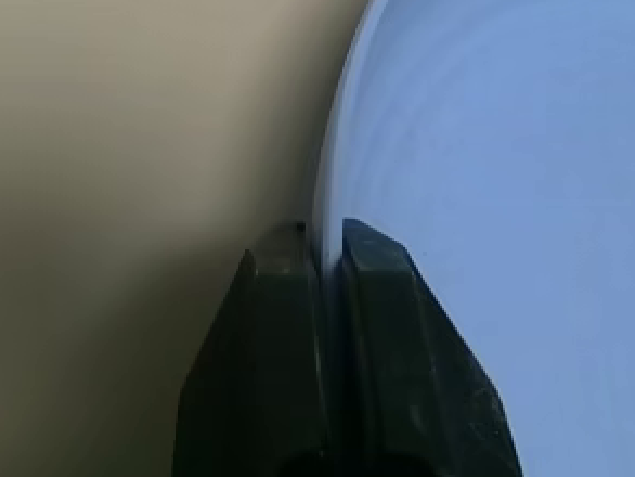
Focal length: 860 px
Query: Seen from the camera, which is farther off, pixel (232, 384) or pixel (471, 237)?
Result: pixel (471, 237)
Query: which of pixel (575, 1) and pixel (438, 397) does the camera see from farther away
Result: pixel (575, 1)
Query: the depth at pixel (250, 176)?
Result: approx. 16.1 cm
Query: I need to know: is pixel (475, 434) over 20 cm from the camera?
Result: no
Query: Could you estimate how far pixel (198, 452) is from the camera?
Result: approx. 8.3 cm
